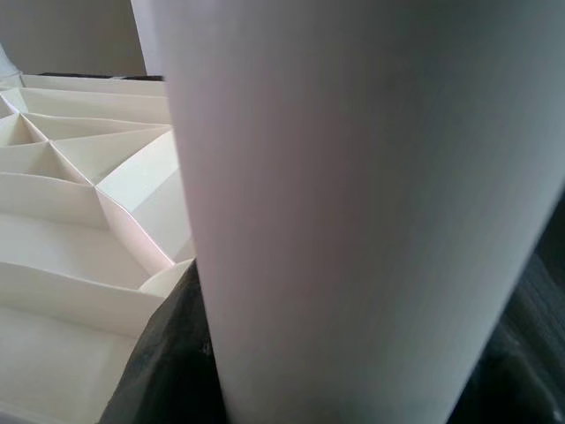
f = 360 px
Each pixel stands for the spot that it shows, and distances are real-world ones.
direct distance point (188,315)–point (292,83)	4.3 centimeters
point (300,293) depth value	5.7 centimeters
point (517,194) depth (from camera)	5.1 centimeters
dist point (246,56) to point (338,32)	1.2 centimeters
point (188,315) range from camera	6.3 centimeters
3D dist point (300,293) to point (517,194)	3.5 centimeters
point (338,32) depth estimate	4.1 centimeters
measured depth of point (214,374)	6.0 centimeters
